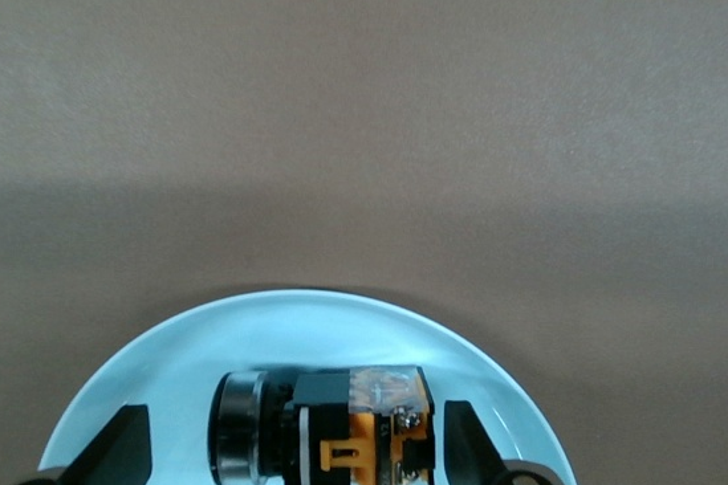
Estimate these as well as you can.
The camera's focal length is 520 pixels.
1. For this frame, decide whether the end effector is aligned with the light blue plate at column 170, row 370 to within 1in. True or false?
False.
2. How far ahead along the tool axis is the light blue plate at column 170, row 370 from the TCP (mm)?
14mm.
